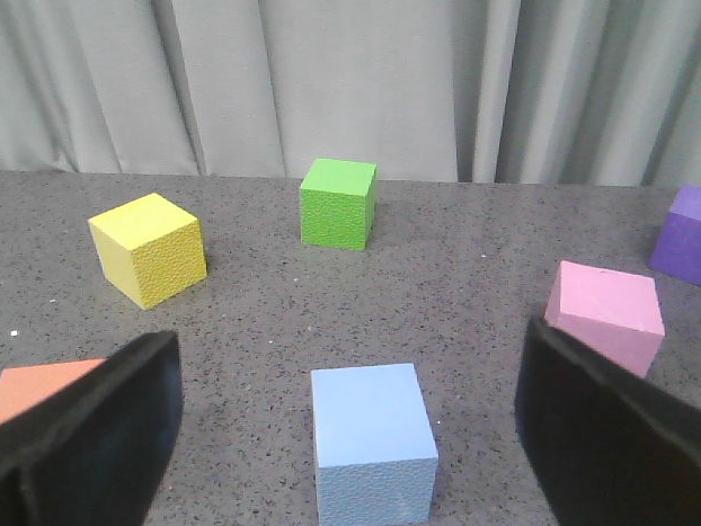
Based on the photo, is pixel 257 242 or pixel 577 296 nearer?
pixel 577 296

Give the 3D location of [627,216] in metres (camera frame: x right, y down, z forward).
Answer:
(0.284, -0.048, 0.571)

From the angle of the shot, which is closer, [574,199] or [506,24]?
[506,24]

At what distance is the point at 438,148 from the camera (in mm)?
603

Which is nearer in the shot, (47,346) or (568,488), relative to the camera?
(568,488)

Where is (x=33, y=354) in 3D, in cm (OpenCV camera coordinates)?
(-22.9, 6.5, 40.4)

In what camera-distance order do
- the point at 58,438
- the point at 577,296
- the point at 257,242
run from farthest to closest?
the point at 257,242
the point at 577,296
the point at 58,438

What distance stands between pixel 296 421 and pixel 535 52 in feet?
1.459

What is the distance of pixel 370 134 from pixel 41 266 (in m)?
0.344

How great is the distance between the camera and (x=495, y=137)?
0.603 meters

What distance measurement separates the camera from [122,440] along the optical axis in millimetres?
82

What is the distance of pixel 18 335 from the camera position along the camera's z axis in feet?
1.376

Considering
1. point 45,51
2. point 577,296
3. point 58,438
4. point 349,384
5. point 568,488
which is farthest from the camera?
point 45,51

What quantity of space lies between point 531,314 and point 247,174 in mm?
346

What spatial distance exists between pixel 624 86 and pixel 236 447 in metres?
0.524

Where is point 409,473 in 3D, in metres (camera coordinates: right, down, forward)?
(0.030, 0.105, 0.283)

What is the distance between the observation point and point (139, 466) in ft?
0.289

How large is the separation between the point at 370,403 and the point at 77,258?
33.0 centimetres

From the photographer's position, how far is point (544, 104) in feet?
1.932

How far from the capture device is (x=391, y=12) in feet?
1.708

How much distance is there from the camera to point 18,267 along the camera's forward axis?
0.484m

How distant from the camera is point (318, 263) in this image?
1.638 ft

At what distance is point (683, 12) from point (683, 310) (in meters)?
0.286
